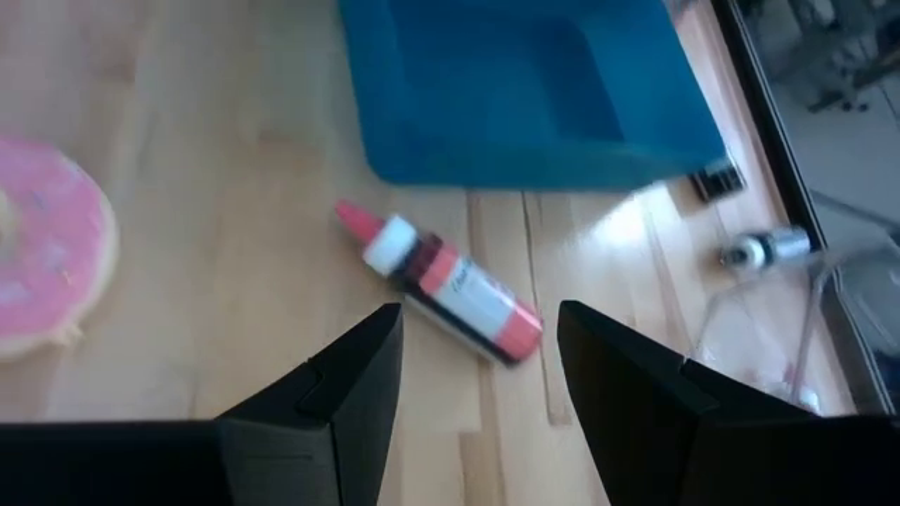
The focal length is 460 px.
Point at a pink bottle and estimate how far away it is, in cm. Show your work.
Pixel: (443, 287)
Endpoints: (339, 205), (533, 351)
Span in pixels = √((533 − 339)² + (351 − 205)²) = 243 px
Physical span ≈ 11.6 cm
Distance = focal length × physical span ÷ span in pixels = 460 × 11.6 ÷ 243 = 22.0 cm
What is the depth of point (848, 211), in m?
2.647
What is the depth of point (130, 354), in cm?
17.1
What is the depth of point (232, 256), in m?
0.202
